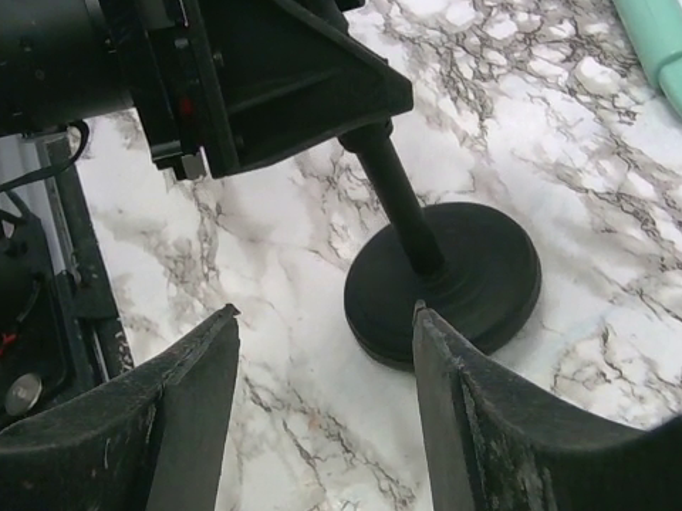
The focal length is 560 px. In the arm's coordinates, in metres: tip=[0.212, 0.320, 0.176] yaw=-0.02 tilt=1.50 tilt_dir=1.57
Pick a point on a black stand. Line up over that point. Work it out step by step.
Black stand: at (472, 264)
Going straight down, the gripper lands at: (440, 472)
Offset right in the image ≈ 0.033 m
Offset up in the image ≈ 0.101 m
Image right, in the arm's axes = (cos(yaw), sin(yaw)) = (cos(-0.02), sin(-0.02)) = (1.000, -0.020)
Image up, in the arm's axes = (-sin(yaw), cos(yaw)) = (0.020, 1.000)
Move = offset right · image right + offset up · image up = 0.033 · (1.000, -0.020) + 0.101 · (0.020, 1.000) = (0.035, 0.100) m
Goal = tip + move = (0.212, 0.320) + (0.035, 0.100) = (0.247, 0.420) m
Length of the move = √(0.035² + 0.100²) = 0.106 m
Lined up before the move (within 0.02 m)? 0.106 ≥ 0.02, so no
